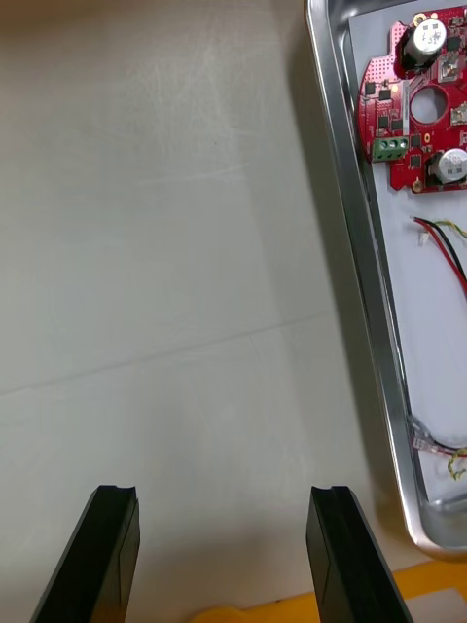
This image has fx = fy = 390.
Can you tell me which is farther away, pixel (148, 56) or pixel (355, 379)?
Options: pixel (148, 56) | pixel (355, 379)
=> pixel (355, 379)
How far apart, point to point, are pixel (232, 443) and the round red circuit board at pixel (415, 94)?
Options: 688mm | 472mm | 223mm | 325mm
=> 223mm
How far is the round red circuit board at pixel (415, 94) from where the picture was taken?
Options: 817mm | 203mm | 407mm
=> 203mm
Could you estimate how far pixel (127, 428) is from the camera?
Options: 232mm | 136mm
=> 232mm
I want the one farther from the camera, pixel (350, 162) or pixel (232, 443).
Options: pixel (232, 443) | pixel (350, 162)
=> pixel (232, 443)
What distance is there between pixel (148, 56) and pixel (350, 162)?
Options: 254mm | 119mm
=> 119mm
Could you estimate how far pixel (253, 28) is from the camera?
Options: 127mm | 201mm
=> 201mm
